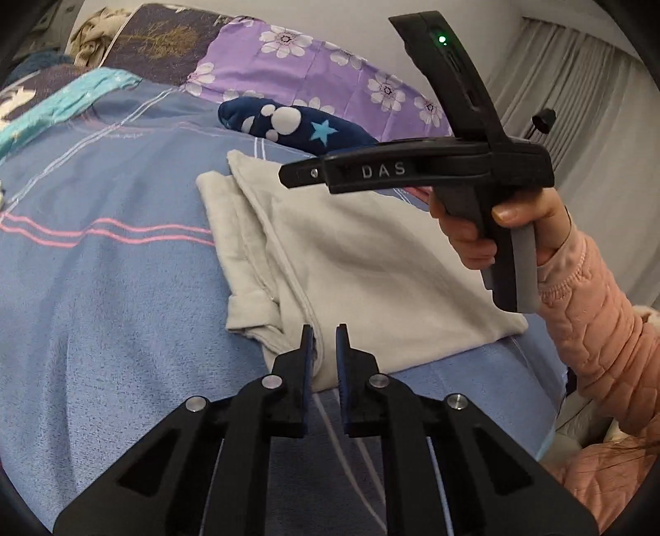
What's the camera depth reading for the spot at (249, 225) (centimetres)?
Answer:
19.2
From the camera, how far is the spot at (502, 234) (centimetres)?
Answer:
13.5
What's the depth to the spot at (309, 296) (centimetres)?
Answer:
16.9
